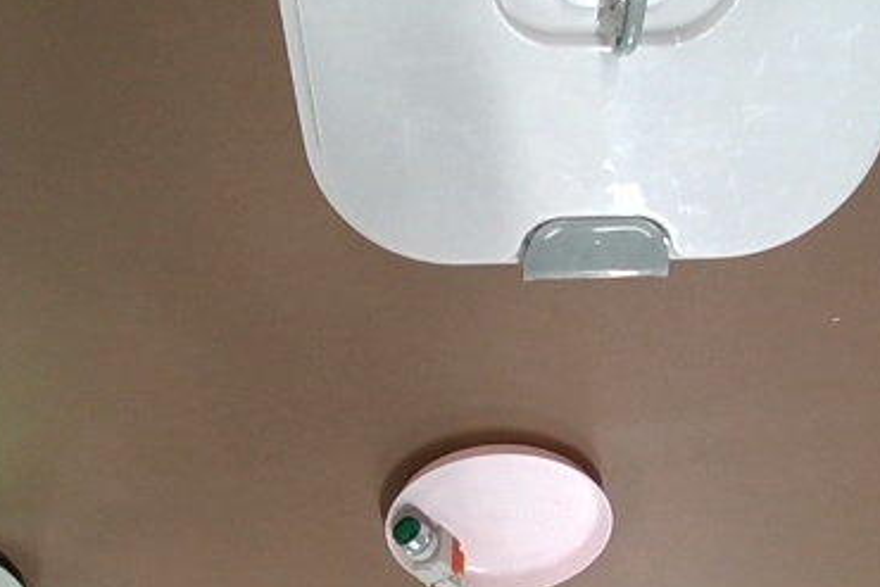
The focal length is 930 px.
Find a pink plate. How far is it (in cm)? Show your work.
Position in the image: (529, 516)
Edge pixels: (386, 520), (612, 520)
Size in pixels = 612 - 386 = 226 px
Real size: about 18.2 cm
Distance from the camera = focal length * real size / size in pixels = 930 * 18.2 / 226 = 74.9 cm
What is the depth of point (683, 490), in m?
0.756
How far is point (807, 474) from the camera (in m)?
0.753
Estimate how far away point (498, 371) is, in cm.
64.9
